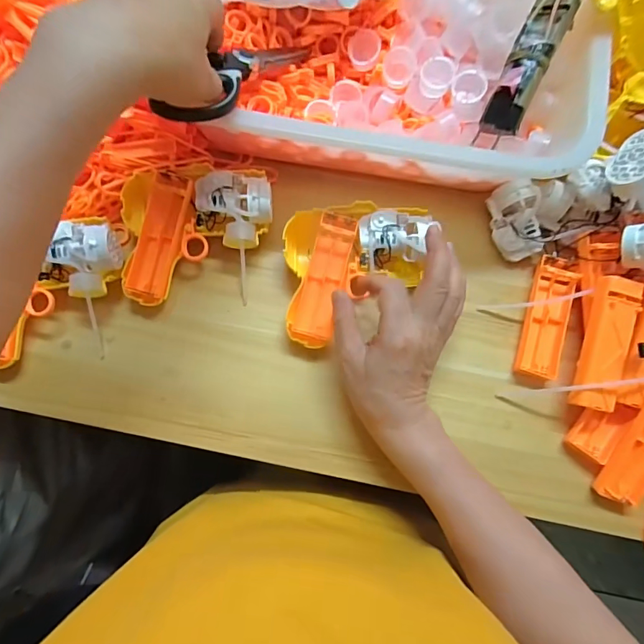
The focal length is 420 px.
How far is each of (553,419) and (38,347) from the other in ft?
1.517

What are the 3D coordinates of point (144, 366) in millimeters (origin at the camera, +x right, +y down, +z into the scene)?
(-165, 43, 379)

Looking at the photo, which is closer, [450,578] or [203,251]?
[450,578]

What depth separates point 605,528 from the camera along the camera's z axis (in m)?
0.362

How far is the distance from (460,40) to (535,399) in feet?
1.078

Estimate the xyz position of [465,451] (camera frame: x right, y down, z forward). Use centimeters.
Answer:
(12.7, 11.8, 37.8)

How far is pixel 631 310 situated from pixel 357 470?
0.260 meters

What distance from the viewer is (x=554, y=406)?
1.233ft

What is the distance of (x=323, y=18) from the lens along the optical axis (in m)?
0.423

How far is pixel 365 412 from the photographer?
0.330 metres

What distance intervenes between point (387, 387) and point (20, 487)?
1.653 ft

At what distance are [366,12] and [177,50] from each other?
0.257 m

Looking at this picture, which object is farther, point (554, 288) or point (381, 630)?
point (554, 288)

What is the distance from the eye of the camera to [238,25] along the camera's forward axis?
1.323 feet

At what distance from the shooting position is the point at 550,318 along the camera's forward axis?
39.6 centimetres

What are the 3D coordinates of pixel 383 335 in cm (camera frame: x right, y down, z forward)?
(4.4, 1.2, 31.9)

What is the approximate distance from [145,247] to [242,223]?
0.295 feet

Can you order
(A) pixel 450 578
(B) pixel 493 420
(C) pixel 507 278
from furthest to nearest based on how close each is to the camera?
(C) pixel 507 278 → (B) pixel 493 420 → (A) pixel 450 578

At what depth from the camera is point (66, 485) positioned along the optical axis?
0.602m

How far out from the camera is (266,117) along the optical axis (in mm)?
356

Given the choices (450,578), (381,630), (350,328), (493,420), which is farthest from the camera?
(493,420)

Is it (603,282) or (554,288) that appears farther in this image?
(554,288)

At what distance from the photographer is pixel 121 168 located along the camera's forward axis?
0.397 metres
